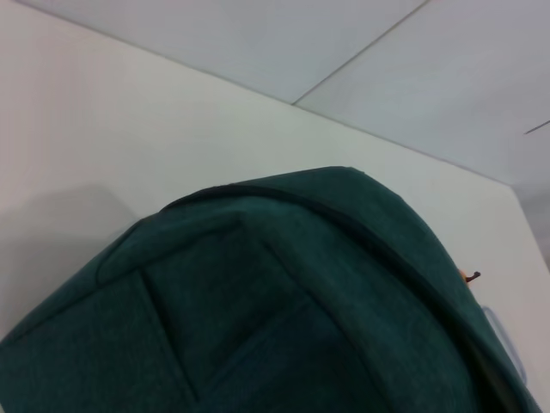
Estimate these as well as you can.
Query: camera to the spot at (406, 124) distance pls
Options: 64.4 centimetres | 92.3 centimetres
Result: 64.4 centimetres
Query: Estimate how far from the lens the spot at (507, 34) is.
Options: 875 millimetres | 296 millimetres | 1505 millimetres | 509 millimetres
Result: 509 millimetres
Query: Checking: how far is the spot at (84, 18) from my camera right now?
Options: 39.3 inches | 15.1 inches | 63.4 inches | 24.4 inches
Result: 15.1 inches
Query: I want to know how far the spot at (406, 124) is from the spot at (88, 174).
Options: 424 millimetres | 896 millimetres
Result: 424 millimetres
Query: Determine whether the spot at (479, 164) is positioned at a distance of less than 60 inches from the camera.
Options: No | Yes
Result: Yes
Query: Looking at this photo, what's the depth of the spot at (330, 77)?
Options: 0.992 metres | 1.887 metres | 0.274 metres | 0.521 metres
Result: 0.521 metres
